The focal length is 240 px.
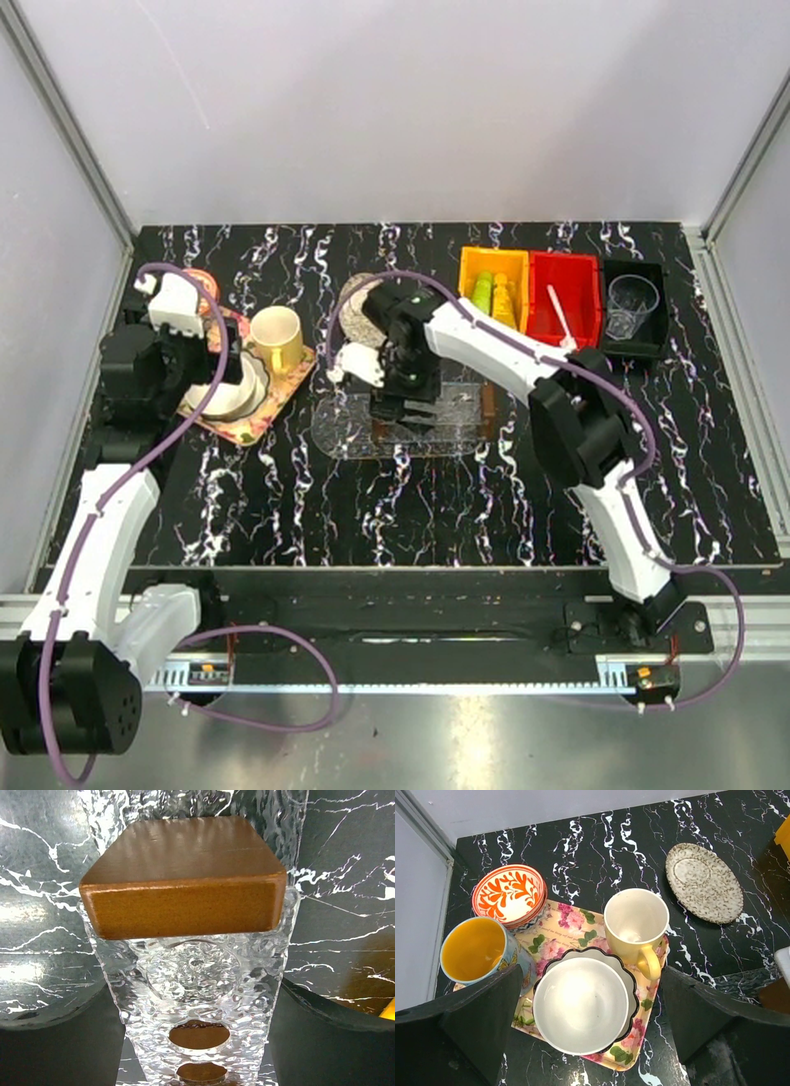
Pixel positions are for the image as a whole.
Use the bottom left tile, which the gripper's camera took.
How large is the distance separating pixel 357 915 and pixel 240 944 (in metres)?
0.122

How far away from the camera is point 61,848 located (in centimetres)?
14.5

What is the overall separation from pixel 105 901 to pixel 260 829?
0.338 feet

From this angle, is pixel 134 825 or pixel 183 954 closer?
pixel 183 954

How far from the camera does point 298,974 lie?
0.202 meters

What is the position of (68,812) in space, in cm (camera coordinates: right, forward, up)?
(-7.3, 13.3, 7.1)

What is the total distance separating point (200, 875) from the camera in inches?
2.60

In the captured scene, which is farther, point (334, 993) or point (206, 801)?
point (334, 993)

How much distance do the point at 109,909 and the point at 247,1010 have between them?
0.224ft

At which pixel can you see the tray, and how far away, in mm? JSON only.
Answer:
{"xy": [192, 968], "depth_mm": 96}

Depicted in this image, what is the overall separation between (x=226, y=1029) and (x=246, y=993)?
28 millimetres

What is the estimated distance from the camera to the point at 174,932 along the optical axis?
0.240 ft

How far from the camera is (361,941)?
0.179 metres

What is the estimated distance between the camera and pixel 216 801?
0.126 m

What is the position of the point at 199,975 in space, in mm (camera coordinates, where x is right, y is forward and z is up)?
(0, 98, -14)

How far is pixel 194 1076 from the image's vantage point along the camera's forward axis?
150 mm

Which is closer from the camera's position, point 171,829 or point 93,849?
point 171,829

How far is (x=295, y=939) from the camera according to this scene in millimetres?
180
